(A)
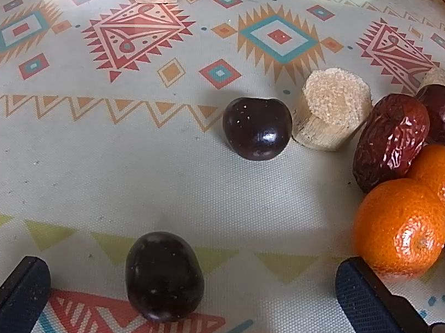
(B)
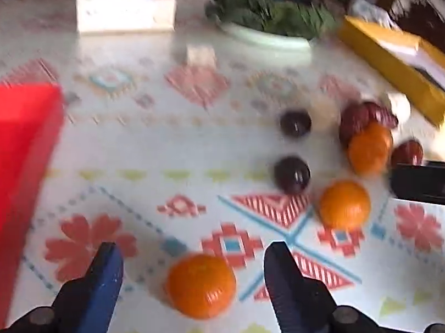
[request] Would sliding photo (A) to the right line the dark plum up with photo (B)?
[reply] yes
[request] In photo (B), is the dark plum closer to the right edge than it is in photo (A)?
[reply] yes
